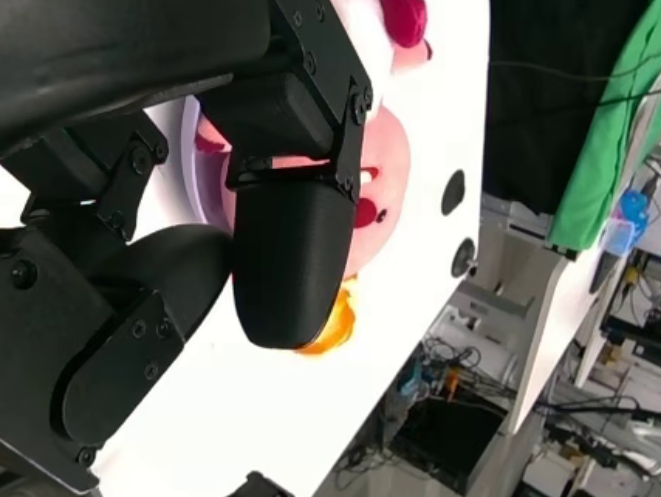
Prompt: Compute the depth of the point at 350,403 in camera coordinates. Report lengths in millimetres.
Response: 730 millimetres.

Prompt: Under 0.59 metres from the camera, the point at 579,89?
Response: no

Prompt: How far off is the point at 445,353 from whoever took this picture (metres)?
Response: Close to 2.697 metres.

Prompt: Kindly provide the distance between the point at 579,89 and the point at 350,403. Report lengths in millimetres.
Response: I get 574 millimetres.

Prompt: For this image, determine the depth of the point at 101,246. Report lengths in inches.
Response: Roughly 4.7 inches from the viewpoint.

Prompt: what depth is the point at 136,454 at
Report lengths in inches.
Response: The depth is 16.9 inches.

